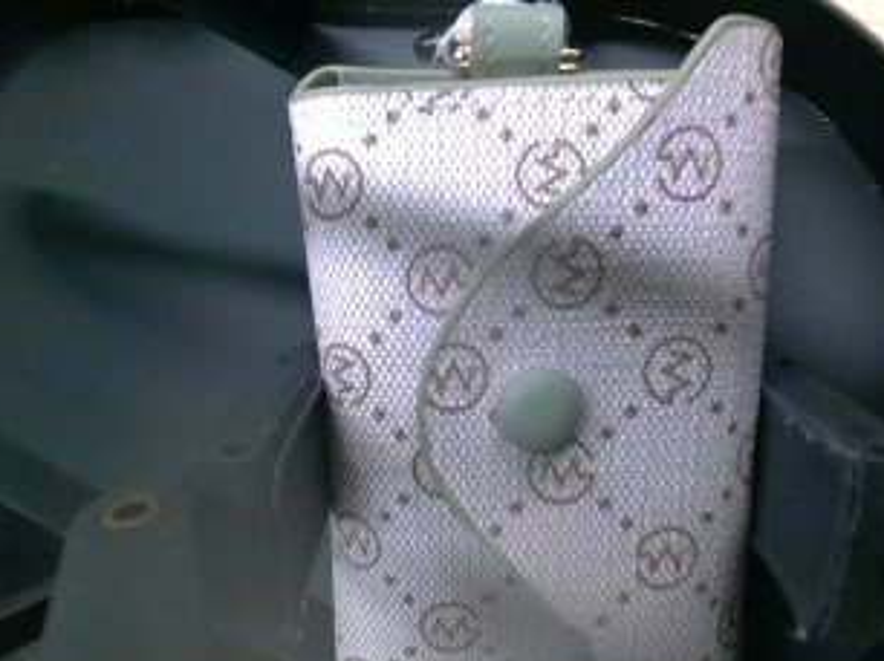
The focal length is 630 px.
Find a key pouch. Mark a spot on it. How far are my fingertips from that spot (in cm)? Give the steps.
Where the fingertips would meet: pixel (519, 394), depth ~ 11.2 cm
Key pouch: pixel (535, 209), depth ~ 7.3 cm
Ahead = object depth - fingertip depth = 7.3 - 11.2 = -3.9 cm
Right of the fingertips ~ -0.1 cm
Down from the fingertips ~ -2.4 cm
Distance = sqrt(ahead**2 + right**2 + down**2) = sqrt((-3.9)**2 + (-0.1)**2 + (-2.4)**2) = 4.6 cm
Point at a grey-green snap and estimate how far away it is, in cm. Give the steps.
Position in the image: (541, 399)
Edges: (495, 409), (582, 409)
Apparent span = 582 - 495 = 87 px
Actual span ~ 1.1 cm
Depth = focal length * actual span / apparent span = 630 * 1.1 / 87 = 8.0 cm
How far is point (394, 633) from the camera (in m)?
0.09
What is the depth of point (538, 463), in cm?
7.9
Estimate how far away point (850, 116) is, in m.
0.09
